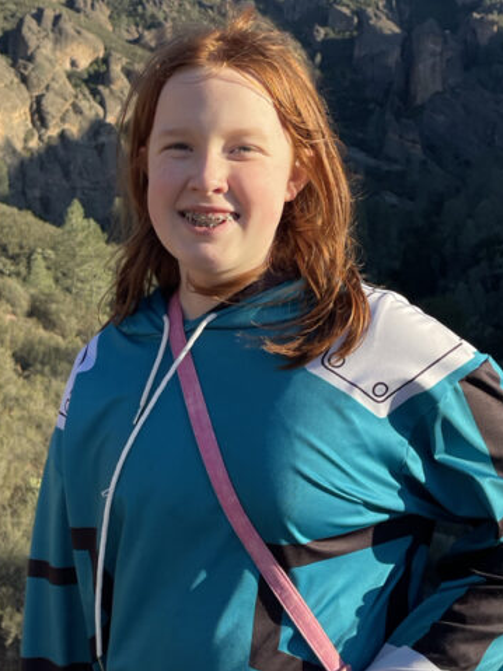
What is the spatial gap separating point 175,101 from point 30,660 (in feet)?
3.09

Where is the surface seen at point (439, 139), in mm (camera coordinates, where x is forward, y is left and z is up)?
(65641, -13197, 13977)

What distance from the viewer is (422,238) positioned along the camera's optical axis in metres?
48.0

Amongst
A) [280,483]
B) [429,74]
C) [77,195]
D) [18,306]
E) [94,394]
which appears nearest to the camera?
[280,483]

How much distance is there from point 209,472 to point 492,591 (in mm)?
386

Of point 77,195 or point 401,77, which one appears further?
point 401,77

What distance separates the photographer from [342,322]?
1.24 meters

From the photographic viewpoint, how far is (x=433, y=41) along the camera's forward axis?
69.5 metres

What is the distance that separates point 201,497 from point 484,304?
120 ft

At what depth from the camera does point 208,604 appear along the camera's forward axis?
1.20 metres

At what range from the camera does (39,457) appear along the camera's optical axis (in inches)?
386

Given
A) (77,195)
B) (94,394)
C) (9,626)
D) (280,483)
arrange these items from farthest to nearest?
1. (77,195)
2. (9,626)
3. (94,394)
4. (280,483)

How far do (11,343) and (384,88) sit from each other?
199 feet

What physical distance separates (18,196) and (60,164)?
11.6 feet

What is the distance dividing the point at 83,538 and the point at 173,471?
0.28 meters

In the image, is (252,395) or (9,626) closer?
(252,395)

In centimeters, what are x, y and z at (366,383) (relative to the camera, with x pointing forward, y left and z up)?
(119, -15, -6)

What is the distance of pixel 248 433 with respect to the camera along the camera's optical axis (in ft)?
3.90

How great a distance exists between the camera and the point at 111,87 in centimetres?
4826

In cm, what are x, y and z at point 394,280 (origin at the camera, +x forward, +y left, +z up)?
(4326, -663, 258)

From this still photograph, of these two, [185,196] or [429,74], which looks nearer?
[185,196]

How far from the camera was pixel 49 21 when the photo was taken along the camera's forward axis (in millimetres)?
48869

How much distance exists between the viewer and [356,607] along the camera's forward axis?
1227 mm
